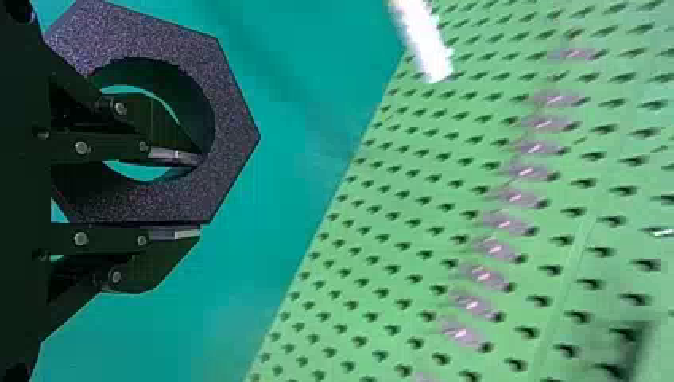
The spot at pixel (323, 45) appears at a camera distance of 71.7 cm.
Of the spot at pixel (250, 300) and the spot at pixel (97, 338), the shallower in depth is the spot at pixel (97, 338).
The spot at pixel (441, 311) has a depth from the camera of 59.0 cm.
The range from the camera to the spot at pixel (495, 306) is 54.5 cm.
